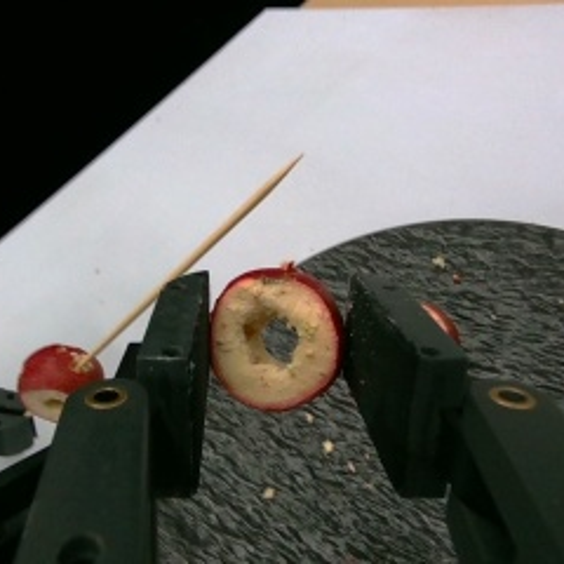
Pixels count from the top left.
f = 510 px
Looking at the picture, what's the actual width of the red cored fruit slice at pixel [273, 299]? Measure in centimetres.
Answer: 2.2 cm
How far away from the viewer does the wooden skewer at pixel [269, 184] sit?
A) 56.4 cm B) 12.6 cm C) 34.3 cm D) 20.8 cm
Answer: C)
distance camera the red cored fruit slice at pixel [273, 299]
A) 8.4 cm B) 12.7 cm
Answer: A)
